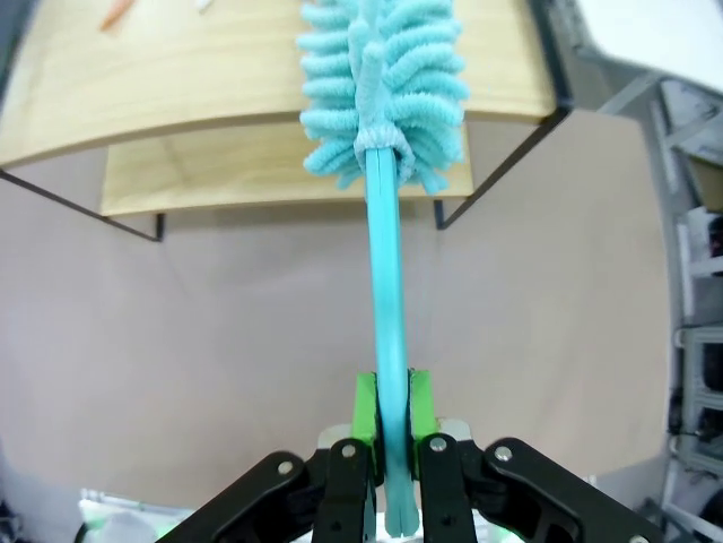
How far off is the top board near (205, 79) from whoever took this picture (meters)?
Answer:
The distance from the camera to the top board near (205, 79) is 0.207 meters.
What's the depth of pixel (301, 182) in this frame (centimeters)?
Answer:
The estimated depth of pixel (301, 182) from the camera is 38.9 centimeters.
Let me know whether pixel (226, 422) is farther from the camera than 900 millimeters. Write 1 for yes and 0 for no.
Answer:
0
